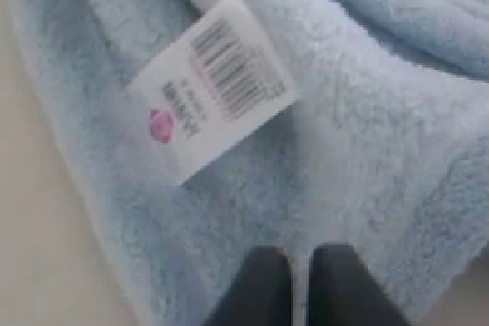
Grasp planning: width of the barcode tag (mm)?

38mm

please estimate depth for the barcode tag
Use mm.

210mm

